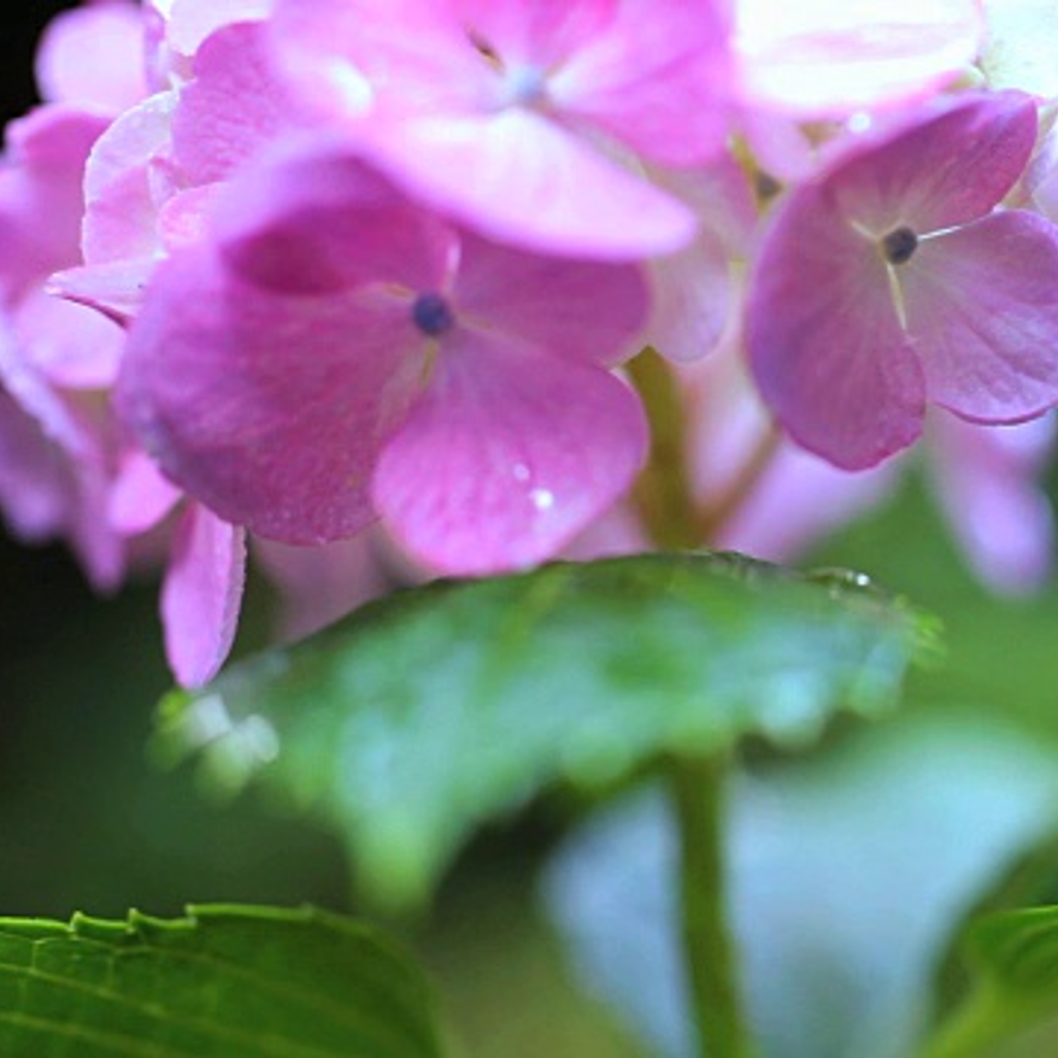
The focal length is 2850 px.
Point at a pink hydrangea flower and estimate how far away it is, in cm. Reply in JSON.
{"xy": [383, 374], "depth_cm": 18.9}
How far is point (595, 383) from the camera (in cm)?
19.1
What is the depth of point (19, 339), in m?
0.22
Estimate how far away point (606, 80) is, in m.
0.18
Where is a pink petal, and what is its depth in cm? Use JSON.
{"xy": [533, 186], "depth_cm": 17.5}
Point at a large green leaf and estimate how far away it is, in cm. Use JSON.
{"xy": [536, 692], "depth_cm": 18.2}
